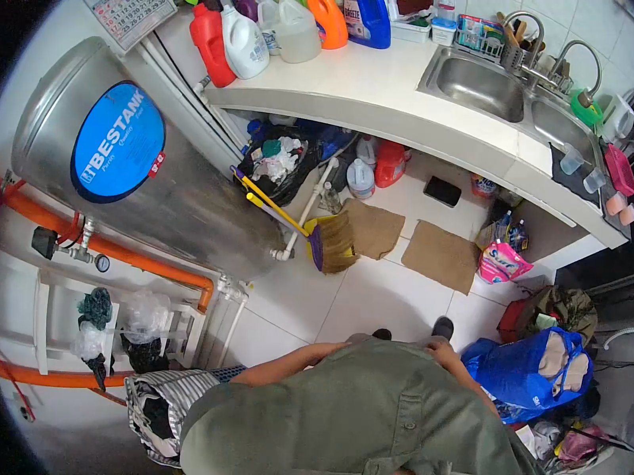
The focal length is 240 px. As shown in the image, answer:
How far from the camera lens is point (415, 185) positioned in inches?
53.05

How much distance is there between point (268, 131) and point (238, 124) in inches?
6.32

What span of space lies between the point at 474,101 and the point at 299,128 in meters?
0.81

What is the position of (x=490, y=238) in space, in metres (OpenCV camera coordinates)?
(0.910, 0.001, 1.053)

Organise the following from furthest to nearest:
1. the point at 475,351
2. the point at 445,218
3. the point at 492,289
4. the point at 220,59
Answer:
the point at 445,218, the point at 492,289, the point at 475,351, the point at 220,59

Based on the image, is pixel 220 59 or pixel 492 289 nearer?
pixel 220 59

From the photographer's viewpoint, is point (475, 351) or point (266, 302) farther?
point (266, 302)

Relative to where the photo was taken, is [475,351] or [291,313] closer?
[475,351]

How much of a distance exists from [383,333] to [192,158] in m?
1.14

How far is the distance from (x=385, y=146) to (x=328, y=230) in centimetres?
55.6

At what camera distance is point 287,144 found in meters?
1.14

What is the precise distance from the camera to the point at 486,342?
2.994 feet

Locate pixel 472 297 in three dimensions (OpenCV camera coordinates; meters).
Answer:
(0.821, 0.319, 1.084)

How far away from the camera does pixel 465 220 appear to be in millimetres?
1206

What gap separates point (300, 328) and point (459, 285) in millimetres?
889

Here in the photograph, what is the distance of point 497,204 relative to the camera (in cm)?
115.1

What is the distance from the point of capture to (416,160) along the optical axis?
133.0 centimetres

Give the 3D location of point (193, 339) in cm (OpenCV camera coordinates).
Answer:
(-67.7, 53.5, 110.7)

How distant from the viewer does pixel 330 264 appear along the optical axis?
4.238 ft

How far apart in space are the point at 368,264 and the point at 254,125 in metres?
0.97

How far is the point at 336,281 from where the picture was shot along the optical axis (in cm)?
128.4

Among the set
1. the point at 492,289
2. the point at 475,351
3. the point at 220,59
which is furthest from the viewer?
the point at 492,289

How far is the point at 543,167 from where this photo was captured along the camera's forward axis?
556 mm
